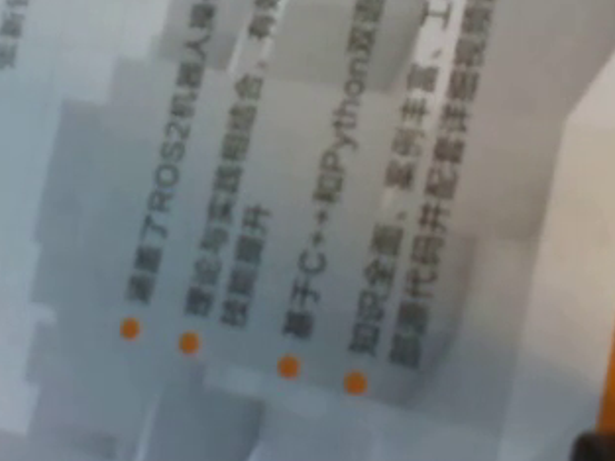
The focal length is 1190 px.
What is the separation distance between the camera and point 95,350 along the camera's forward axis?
0.520ft

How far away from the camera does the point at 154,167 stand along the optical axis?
159mm

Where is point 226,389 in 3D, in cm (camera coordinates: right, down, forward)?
(-1.0, 2.0, 15.3)

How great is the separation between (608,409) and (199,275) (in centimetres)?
5.2

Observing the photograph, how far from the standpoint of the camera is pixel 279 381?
151 mm

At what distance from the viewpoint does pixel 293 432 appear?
0.491 ft

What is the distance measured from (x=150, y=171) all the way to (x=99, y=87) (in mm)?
15

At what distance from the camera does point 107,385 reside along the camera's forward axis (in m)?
0.157

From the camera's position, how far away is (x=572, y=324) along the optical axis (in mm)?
144

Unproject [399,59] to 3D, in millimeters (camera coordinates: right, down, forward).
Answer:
(12, -22, 152)

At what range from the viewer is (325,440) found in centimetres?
14.9

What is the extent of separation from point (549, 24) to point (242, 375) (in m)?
0.057

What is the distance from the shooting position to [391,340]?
14.8 cm

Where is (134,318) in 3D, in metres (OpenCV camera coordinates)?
(-0.023, 0.012, 0.157)

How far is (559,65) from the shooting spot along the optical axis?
5.76 inches

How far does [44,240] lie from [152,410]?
28 mm
